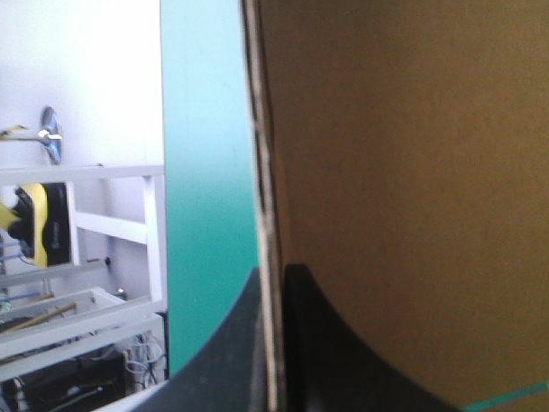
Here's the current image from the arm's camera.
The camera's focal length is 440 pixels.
The distance from the camera to pixel column 116, row 384 comes out to 194.8 centimeters.
Pixel column 265, row 383 sits 6.9 centimeters from the camera.
When pixel column 334, row 363 and pixel column 188, row 4 are compared by distance to the camera, the closer is pixel column 334, row 363.
The depth of pixel column 309, row 377 is 7.0 centimeters.
Pixel column 316, row 360 lies at roughly 7.5 centimeters from the camera.
Pixel column 265, row 383 lies at a distance from pixel column 309, row 377 of about 0.7 centimeters.
